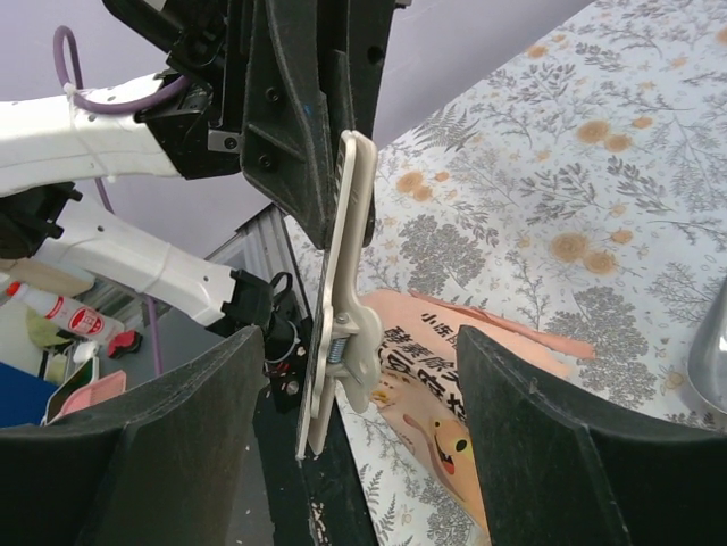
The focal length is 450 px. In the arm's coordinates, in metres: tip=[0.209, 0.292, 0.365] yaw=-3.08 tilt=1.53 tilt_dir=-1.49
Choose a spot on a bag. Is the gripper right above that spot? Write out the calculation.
Bag: at (417, 397)
Where the gripper would land: (371, 346)
Error right in the image ≈ -0.068 m, after correcting for the viewing angle (in raw pixels, the point is right of the landing spot)
Error up in the image ≈ 0.071 m, after correcting for the viewing angle (in raw pixels, the point is below the landing spot)
Image right, in the arm's axes = (cos(yaw), sin(yaw)) = (cos(-3.08), sin(-3.08)) = (-0.998, -0.062)
Image up, in the arm's axes = (-sin(yaw), cos(yaw)) = (0.062, -0.998)
Move = error right × image right + error up × image up = -0.068 × (-0.998, -0.062) + 0.071 × (0.062, -0.998) = (0.072, -0.067) m
New position = tip + move = (0.209, 0.292) + (0.072, -0.067) = (0.281, 0.225) m
Length of the move = √(0.072² + (-0.067)²) = 0.098 m
Lined up (within 0.02 m)? 0.098 ≥ 0.02, so no
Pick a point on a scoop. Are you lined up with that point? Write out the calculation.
Scoop: at (708, 353)
Where the gripper would land: (371, 346)
Error right in the image ≈ 0.162 m
Error up in the image ≈ 0.113 m
Image right, in the arm's axes = (cos(yaw), sin(yaw)) = (cos(-3.08), sin(-3.08)) = (-0.998, -0.062)
Image up, in the arm's axes = (-sin(yaw), cos(yaw)) = (0.062, -0.998)
Move = error right × image right + error up × image up = 0.162 × (-0.998, -0.062) + 0.113 × (0.062, -0.998) = (-0.155, -0.123) m
New position = tip + move = (0.209, 0.292) + (-0.155, -0.123) = (0.054, 0.169) m
Length of the move = √((-0.155)² + (-0.123)²) = 0.198 m
Lined up (within 0.02 m)? 0.198 ≥ 0.02, so no
